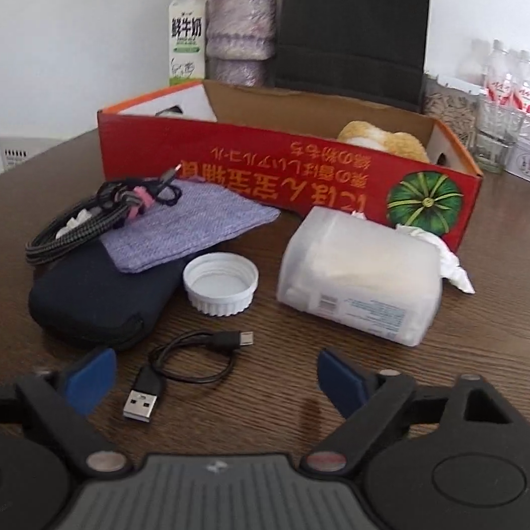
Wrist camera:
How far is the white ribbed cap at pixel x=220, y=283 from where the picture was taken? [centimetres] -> around 20.8 cm
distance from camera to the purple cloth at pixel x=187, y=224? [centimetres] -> around 20.7 cm
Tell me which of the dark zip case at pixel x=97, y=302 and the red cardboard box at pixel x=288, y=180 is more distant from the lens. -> the red cardboard box
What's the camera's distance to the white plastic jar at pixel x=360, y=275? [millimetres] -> around 177 mm
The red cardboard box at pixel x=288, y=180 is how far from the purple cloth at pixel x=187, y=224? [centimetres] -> around 10.9 cm
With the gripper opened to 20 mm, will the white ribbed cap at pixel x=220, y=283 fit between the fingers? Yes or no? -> no
